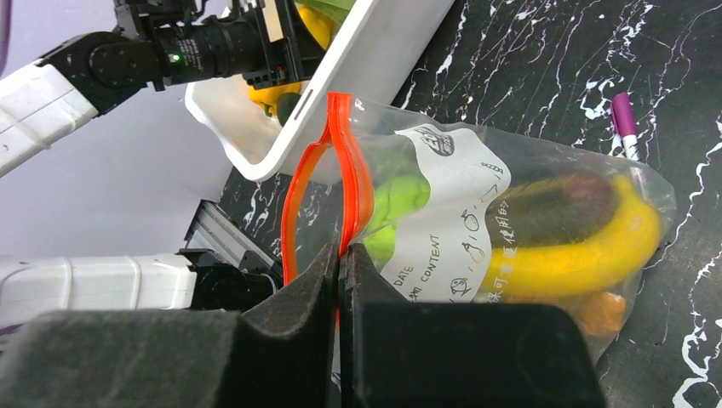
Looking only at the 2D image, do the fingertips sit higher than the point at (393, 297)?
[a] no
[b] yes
[b]
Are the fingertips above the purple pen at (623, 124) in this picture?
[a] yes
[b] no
[b]
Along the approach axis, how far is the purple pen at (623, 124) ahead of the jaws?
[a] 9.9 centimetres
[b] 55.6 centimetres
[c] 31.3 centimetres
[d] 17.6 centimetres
[d]
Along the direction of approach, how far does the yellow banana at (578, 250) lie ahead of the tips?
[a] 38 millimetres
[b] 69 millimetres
[a]
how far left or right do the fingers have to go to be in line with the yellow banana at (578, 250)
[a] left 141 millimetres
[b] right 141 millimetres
[b]
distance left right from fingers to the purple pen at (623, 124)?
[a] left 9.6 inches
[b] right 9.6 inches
[b]
